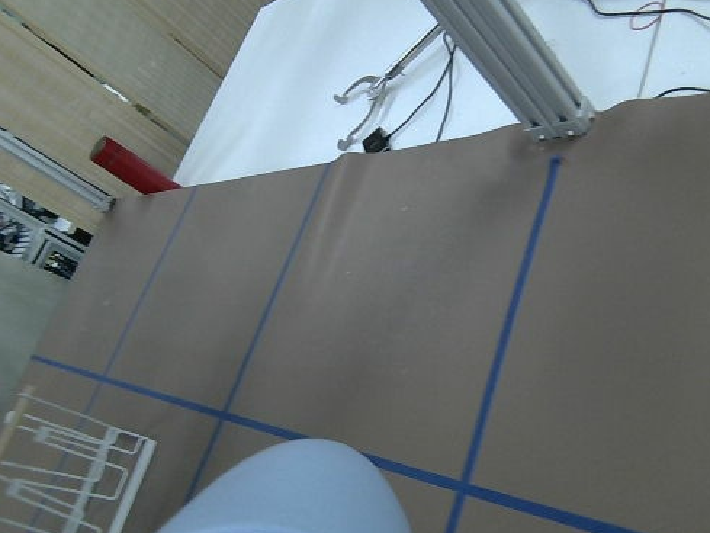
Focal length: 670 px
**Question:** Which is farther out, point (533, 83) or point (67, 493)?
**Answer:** point (67, 493)

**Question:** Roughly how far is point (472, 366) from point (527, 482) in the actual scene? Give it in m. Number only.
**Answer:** 0.130

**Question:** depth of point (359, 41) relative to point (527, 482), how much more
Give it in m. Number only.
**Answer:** 0.815

